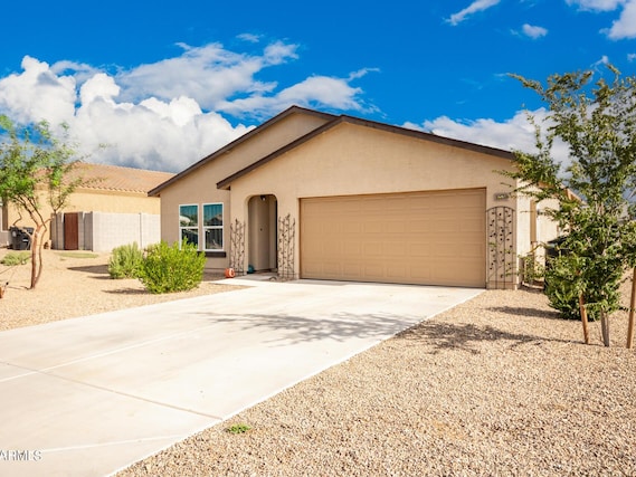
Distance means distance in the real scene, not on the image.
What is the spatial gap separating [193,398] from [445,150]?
399 inches

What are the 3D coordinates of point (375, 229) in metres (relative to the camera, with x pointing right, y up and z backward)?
(1.66, 0.26, -14.28)

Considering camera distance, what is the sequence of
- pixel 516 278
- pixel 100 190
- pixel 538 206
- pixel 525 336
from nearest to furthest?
pixel 525 336 → pixel 516 278 → pixel 538 206 → pixel 100 190

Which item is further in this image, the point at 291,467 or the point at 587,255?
the point at 587,255

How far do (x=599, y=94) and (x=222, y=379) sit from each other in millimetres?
6041

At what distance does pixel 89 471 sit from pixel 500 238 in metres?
10.9

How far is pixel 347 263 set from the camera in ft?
48.7

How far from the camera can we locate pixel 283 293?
40.8 feet

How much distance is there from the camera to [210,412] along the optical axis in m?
4.47

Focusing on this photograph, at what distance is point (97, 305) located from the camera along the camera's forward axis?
10868 millimetres

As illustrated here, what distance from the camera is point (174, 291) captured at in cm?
1291

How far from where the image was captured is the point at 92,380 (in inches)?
215

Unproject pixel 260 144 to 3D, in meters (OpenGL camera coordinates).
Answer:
(-2.08, 3.44, -18.03)

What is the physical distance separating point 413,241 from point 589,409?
9359 millimetres

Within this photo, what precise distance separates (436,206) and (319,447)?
10435 mm

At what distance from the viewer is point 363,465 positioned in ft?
11.3

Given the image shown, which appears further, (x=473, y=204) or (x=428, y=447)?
(x=473, y=204)

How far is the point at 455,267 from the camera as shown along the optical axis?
42.9 feet

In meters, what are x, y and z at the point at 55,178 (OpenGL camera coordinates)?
(-7.07, 1.63, -13.31)

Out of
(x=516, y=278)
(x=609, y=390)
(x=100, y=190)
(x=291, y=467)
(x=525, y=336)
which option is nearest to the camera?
(x=291, y=467)

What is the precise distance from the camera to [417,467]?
134 inches

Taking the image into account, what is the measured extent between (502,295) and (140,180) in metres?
30.7

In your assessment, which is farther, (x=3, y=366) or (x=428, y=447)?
(x=3, y=366)
